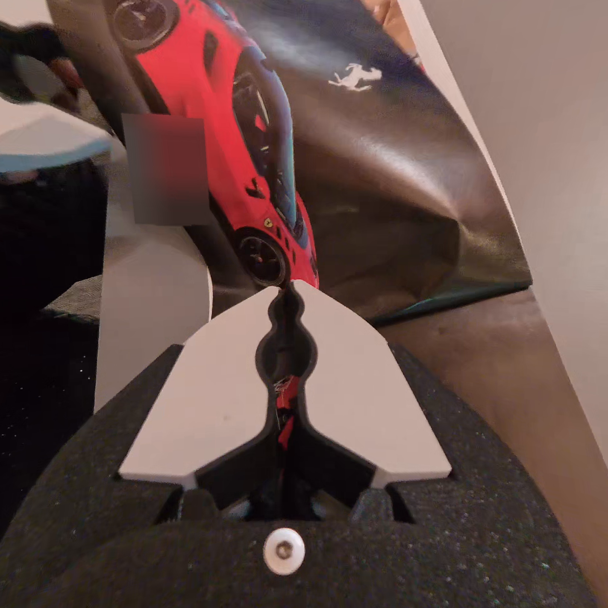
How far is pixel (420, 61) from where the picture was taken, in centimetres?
Looks like 15.8cm.
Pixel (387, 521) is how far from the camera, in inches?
The depth is 2.2in.
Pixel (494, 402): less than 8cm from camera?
no
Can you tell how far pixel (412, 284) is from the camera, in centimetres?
13.3cm.
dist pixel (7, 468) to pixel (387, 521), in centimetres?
Around 24.0cm.
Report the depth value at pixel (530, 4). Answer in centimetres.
The depth is 14.8cm.
